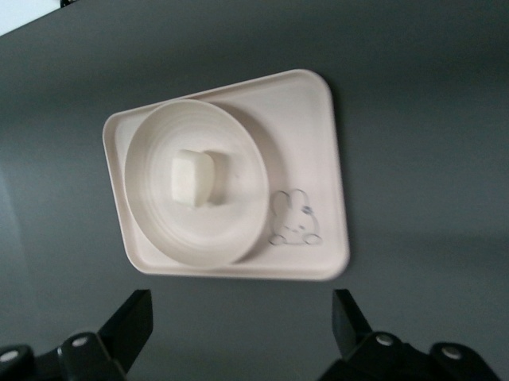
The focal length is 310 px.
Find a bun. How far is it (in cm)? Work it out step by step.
Position in the image: (196, 178)
Edge pixels: (191, 205), (195, 151)
Size in the image = sqrt((195 - 191)^2 + (205 - 151)^2) = 54 px
Real size: about 5.7 cm
Distance = focal length * real size / size in the image = 310 * 5.7 / 54 = 32.7 cm
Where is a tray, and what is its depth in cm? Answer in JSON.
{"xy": [309, 143], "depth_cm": 31.7}
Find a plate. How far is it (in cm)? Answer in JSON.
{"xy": [152, 198], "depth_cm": 40.0}
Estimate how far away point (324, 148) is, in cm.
31.1
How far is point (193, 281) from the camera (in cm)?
40.5
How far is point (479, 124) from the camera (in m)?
0.262
